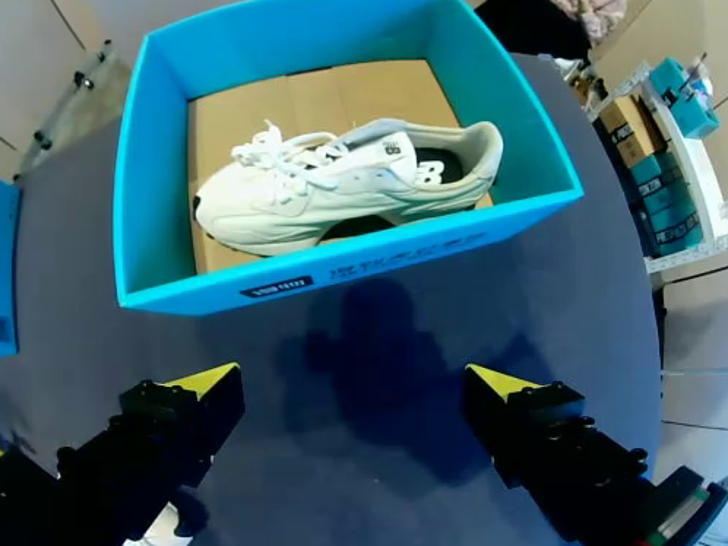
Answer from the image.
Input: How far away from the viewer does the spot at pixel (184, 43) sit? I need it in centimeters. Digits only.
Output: 23.0
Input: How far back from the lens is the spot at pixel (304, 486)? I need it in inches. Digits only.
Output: 10.9
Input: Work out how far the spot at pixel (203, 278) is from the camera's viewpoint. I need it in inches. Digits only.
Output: 6.6
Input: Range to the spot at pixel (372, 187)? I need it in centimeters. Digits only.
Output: 22.4
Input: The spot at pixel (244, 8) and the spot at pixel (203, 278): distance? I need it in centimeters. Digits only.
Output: 29.1
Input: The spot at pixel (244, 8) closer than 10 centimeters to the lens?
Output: No.
